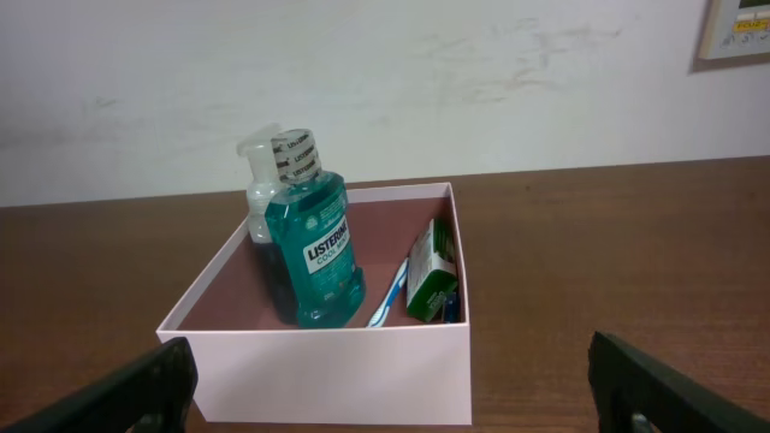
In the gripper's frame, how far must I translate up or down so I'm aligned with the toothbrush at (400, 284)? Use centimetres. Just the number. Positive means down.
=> 15.3
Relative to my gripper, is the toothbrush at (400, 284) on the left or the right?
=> right
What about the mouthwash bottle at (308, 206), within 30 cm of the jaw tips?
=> Yes
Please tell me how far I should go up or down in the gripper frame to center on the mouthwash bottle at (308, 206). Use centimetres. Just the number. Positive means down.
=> 4.2
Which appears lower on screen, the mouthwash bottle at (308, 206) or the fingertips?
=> The fingertips
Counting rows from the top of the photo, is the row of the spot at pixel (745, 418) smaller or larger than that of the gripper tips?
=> Larger
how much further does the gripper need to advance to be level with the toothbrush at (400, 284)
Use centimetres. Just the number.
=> 25.5
